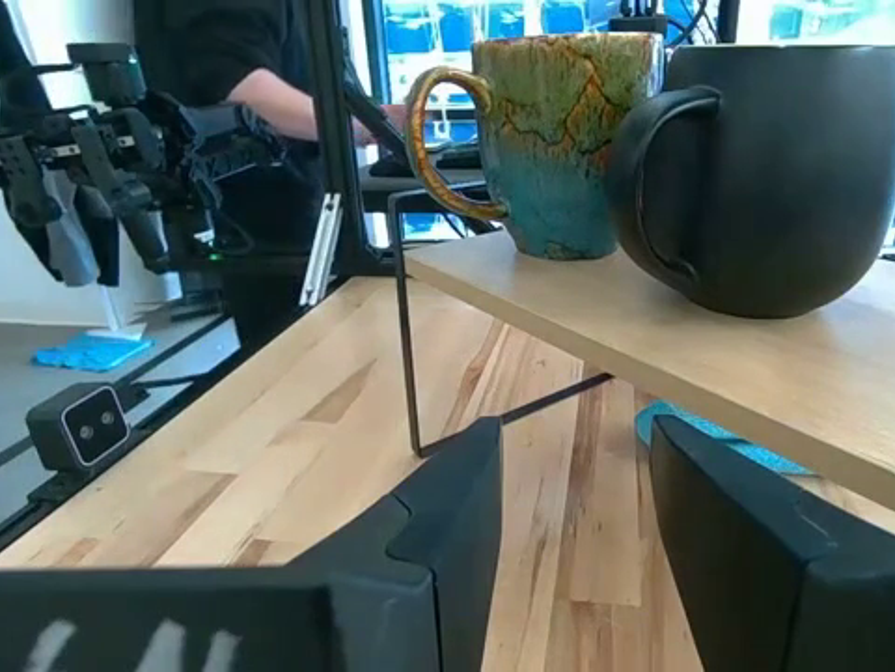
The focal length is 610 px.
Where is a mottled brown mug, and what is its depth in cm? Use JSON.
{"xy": [554, 86], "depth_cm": 28.2}
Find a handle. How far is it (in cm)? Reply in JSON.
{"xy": [474, 208], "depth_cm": 32.6}
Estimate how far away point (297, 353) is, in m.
0.580
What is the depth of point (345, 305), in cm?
70.0
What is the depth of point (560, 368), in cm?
52.0
